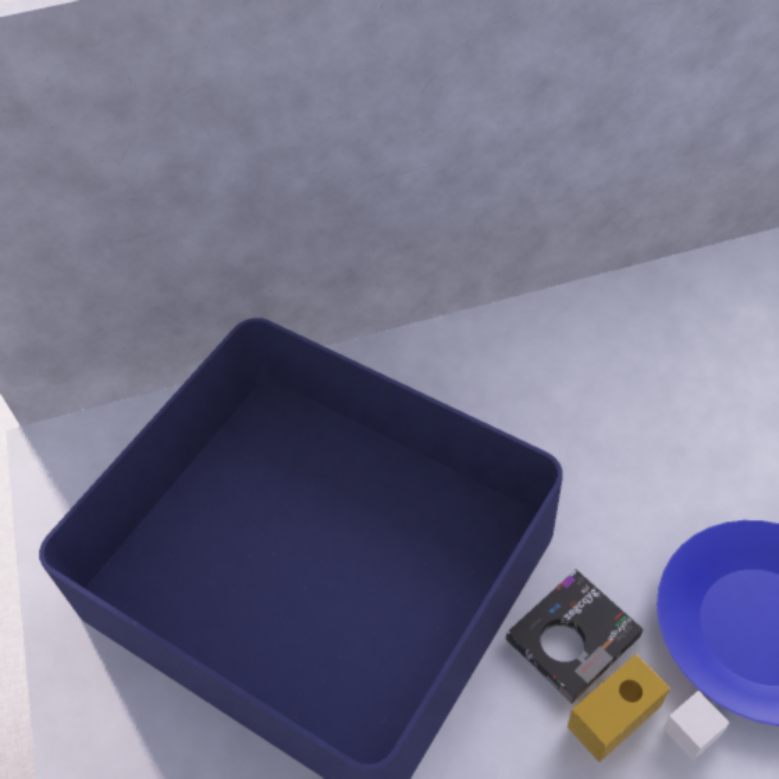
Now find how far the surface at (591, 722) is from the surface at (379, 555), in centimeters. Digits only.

27.3

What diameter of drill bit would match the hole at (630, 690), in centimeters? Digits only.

2.1

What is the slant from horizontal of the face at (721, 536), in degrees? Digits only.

30

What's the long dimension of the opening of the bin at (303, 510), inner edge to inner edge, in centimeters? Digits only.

38.0

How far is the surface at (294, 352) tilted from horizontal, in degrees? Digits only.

90

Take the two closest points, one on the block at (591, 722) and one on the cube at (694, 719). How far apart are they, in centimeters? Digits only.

1.5

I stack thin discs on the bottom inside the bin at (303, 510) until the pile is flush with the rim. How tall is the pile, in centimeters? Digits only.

11.0

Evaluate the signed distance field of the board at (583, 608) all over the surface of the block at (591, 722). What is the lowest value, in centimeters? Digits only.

1.3

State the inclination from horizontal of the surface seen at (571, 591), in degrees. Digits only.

0

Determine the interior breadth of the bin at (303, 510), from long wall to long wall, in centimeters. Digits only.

33.7

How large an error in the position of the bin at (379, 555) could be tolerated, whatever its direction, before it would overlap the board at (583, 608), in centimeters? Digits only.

1.0

